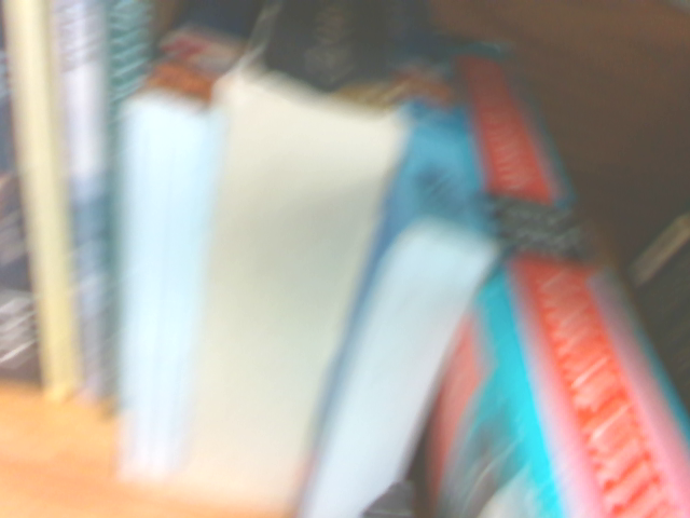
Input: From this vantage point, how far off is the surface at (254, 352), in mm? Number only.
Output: 148
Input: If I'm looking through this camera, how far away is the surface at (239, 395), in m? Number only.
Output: 0.155
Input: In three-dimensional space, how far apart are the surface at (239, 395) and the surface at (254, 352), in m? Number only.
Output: 0.015
